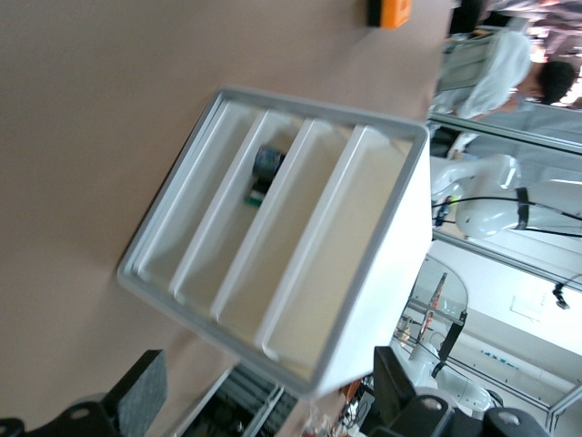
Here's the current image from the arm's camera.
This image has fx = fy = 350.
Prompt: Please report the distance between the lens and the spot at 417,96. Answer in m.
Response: 1.286

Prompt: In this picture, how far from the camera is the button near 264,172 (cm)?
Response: 45.5

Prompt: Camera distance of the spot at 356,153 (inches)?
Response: 14.9

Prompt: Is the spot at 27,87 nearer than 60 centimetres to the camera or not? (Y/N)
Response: Y

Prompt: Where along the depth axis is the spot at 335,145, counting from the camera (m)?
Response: 0.418

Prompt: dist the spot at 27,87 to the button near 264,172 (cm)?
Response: 25.1

